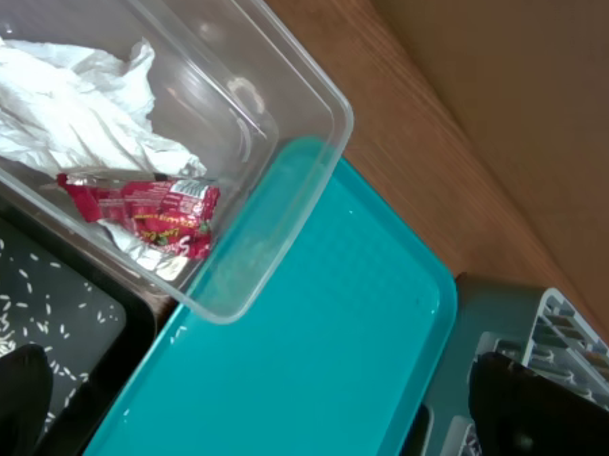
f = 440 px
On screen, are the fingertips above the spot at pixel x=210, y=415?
yes
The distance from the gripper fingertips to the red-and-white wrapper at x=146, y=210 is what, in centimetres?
22.1cm
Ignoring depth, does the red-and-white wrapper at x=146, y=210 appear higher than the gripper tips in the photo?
yes
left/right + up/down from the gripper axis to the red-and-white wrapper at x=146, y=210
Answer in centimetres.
left 7.9cm; down 5.7cm
